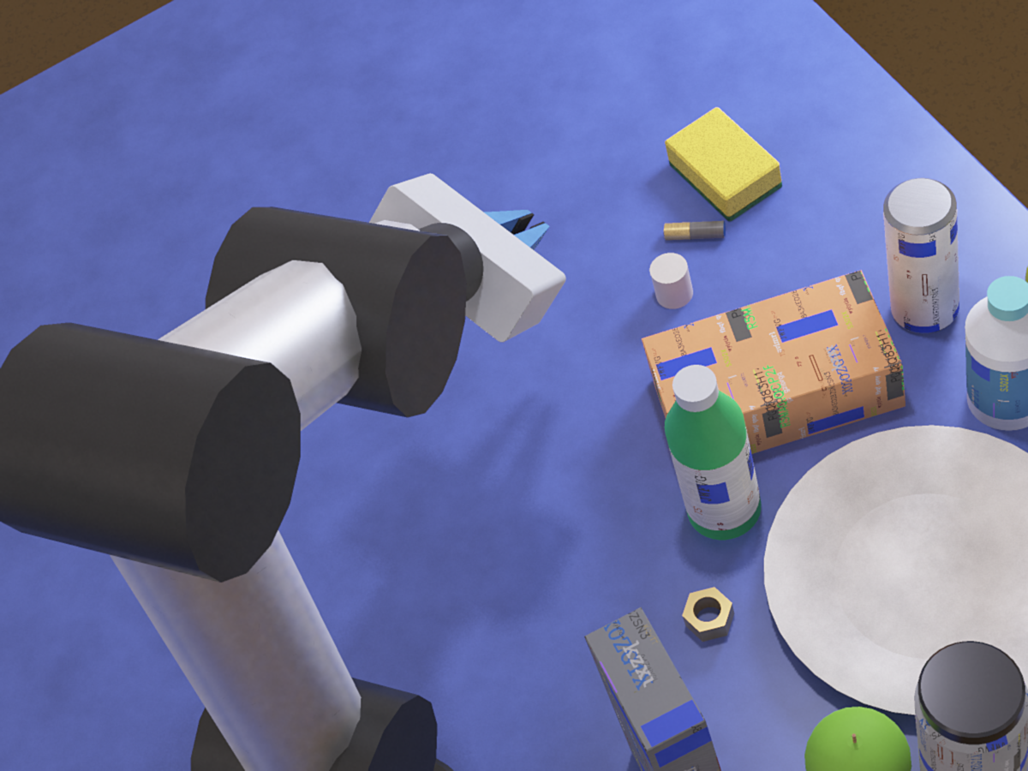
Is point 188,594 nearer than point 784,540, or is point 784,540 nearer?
point 188,594

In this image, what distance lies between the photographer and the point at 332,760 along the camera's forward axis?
1.095 metres

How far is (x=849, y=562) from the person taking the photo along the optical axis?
4.449 ft

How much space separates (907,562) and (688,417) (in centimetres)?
20.6

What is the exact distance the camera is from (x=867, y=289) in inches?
55.82

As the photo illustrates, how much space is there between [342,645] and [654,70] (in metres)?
0.603

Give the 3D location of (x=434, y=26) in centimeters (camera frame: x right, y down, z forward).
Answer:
(-7.5, -34.1, 176.2)

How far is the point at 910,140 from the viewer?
1565mm

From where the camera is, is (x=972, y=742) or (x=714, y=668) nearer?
(x=972, y=742)

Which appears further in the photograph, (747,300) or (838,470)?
(747,300)

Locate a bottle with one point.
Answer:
(999, 355)

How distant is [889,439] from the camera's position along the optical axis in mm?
1389

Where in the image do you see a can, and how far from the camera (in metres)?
(922,254), 1.369 metres

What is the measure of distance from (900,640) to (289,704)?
48.7cm

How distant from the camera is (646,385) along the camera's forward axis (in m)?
1.485

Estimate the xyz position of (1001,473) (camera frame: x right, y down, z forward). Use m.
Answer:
(0.357, 0.064, 1.359)

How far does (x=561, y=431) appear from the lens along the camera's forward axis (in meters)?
1.477

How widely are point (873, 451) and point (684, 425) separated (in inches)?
7.17

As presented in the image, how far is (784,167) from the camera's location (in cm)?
157.8
